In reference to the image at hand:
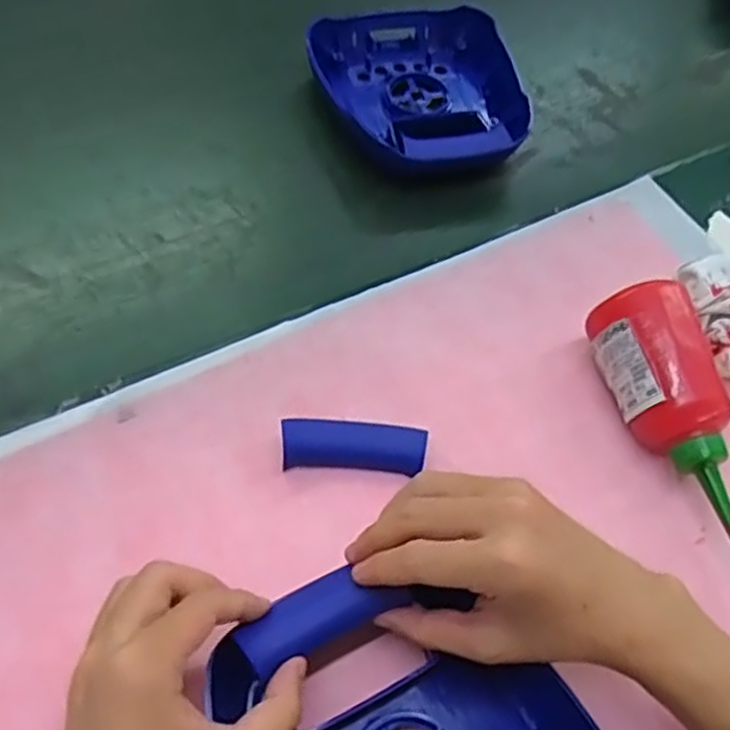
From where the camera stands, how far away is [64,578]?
38.2cm

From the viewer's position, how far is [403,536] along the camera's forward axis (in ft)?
1.092

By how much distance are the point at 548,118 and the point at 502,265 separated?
0.196m

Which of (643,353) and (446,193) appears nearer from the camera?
(643,353)

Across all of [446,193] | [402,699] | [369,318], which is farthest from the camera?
[446,193]

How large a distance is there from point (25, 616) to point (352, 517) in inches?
6.94

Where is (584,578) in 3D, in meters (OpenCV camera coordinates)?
(0.097, 0.095, 0.323)

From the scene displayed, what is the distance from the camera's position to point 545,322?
503 mm

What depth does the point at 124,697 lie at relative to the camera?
10.63 inches

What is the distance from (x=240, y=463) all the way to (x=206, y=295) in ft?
0.454

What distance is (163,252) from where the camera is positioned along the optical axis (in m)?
0.518

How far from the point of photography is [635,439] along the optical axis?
1.495 feet

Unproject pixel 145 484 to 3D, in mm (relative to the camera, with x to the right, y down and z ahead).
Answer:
(-125, 68, 412)

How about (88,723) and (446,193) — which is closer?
(88,723)

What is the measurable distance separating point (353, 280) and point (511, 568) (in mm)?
268

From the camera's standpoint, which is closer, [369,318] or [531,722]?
[531,722]

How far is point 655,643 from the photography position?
322 mm

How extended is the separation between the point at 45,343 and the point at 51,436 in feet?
0.247

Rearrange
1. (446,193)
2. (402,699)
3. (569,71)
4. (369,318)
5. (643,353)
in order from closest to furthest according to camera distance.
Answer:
1. (402,699)
2. (643,353)
3. (369,318)
4. (446,193)
5. (569,71)

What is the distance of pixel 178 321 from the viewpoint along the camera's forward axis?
0.490 meters

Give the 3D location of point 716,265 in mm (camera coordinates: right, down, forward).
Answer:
(229, -65, 477)

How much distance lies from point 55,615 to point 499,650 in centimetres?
22.4

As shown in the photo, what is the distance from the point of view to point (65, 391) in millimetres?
450
